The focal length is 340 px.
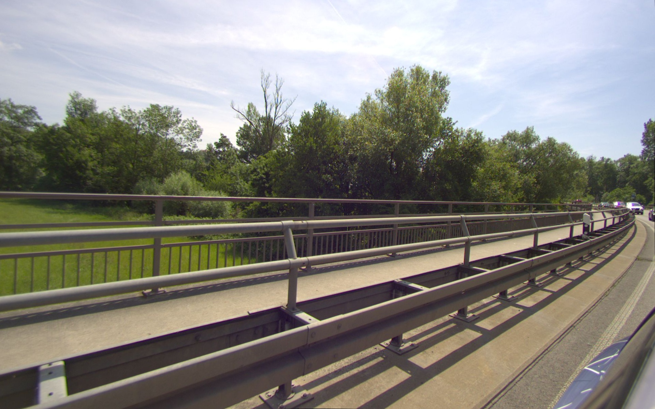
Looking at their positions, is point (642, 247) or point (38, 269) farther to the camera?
point (38, 269)

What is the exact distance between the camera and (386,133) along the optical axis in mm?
22102

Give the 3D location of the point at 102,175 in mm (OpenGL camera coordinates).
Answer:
(-37990, 4191, -58317)

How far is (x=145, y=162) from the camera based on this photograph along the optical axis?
189ft

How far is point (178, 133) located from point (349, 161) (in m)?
42.2

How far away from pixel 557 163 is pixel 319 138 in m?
42.2

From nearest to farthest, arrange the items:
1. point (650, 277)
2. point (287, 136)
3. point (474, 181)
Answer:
point (650, 277), point (474, 181), point (287, 136)

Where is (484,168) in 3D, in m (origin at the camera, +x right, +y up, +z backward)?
(12.09, 2.29, -25.29)

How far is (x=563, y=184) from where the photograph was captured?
48585mm

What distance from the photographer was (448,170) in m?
22.8

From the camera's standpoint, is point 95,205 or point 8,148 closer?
point 95,205

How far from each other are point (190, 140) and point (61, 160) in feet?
73.6

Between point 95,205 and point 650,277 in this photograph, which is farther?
point 95,205

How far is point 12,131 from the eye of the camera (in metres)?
80.0

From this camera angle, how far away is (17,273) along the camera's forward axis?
18.4m

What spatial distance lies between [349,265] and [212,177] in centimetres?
3439

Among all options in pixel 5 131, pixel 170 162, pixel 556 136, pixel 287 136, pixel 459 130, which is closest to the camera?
pixel 459 130

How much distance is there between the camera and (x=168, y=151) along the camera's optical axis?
5787cm

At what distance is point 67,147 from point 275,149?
179 ft

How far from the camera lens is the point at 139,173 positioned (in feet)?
186

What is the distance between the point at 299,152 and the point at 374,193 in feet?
20.8

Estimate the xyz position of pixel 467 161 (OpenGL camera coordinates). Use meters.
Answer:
(9.92, 2.62, -23.21)

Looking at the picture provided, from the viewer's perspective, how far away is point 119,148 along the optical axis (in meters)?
59.9
